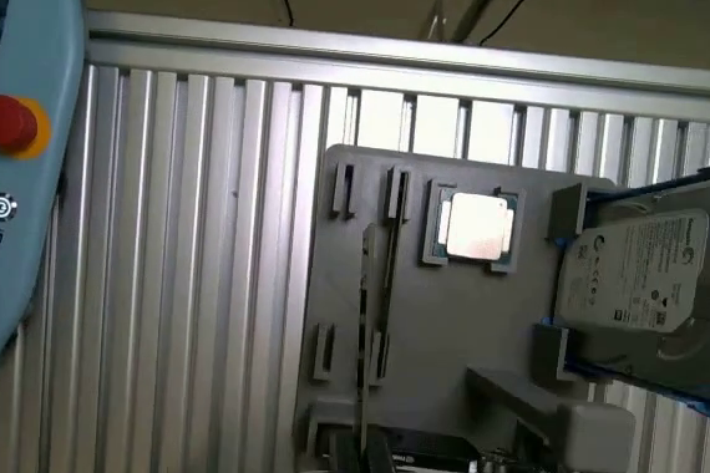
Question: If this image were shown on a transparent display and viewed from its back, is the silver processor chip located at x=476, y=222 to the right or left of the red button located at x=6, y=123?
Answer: left

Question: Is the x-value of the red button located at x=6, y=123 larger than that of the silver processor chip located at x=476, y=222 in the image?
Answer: no

